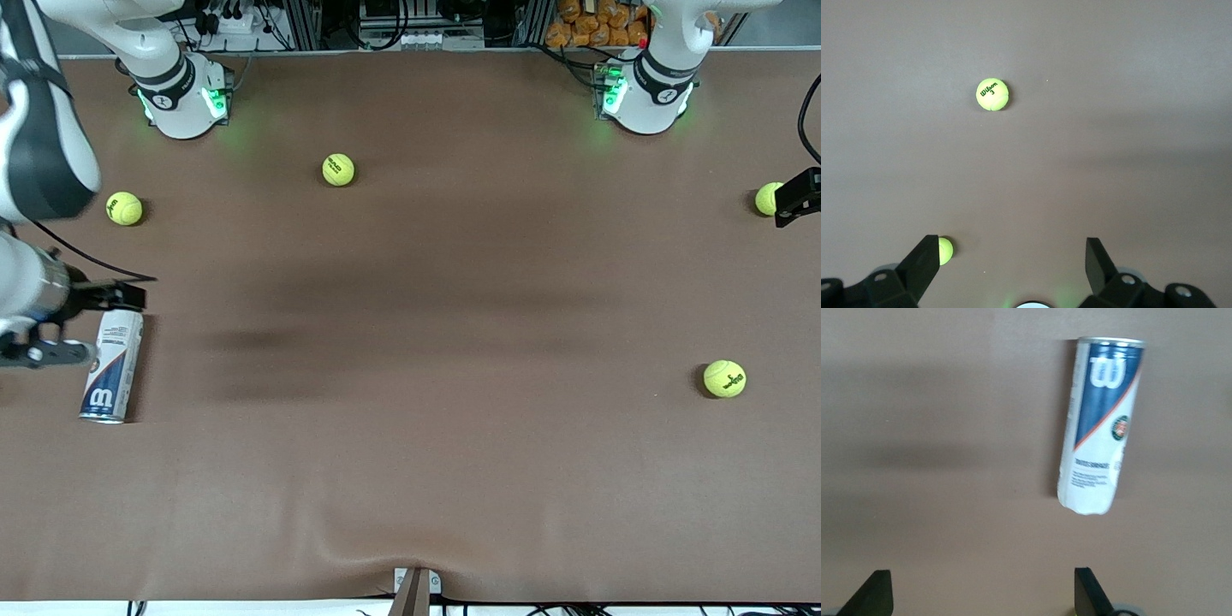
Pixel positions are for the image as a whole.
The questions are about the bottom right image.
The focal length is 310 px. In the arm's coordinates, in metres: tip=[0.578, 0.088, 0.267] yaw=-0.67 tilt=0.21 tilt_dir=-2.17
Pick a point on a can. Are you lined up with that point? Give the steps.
Can: at (1101, 422)
Going straight down, the gripper lands at: (991, 439)
Error right in the picture ≈ 0.128 m
Error up in the picture ≈ 0.035 m
Picture right, in the arm's axes = (cos(yaw), sin(yaw)) = (cos(-0.67), sin(-0.67)) = (0.784, -0.621)
Picture up, in the arm's axes = (-sin(yaw), cos(yaw)) = (0.621, 0.784)
Move = error right × picture right + error up × picture up = 0.128 × (0.784, -0.621) + 0.035 × (0.621, 0.784) = (0.122, -0.052) m
New position = tip + move = (0.578, 0.088) + (0.122, -0.052) = (0.700, 0.036) m
Length of the move = √(0.122² + (-0.052)²) = 0.133 m
Lined up (within 0.02 m)? 0.133 ≥ 0.02, so no
